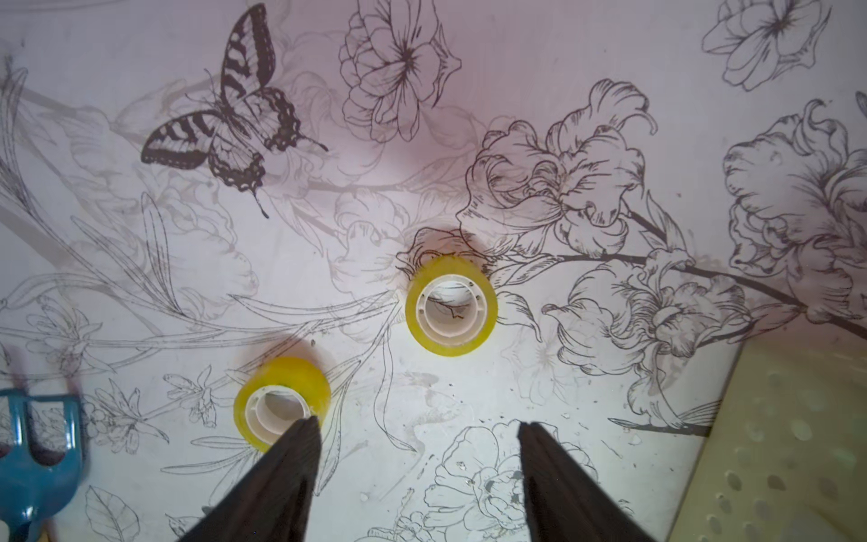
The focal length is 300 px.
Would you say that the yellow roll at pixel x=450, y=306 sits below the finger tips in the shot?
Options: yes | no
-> no
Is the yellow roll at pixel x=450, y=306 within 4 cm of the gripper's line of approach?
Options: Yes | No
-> Yes
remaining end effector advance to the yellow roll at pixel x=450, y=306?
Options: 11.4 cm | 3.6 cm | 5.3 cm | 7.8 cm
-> 7.8 cm
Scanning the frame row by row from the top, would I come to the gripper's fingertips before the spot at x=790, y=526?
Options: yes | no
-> yes
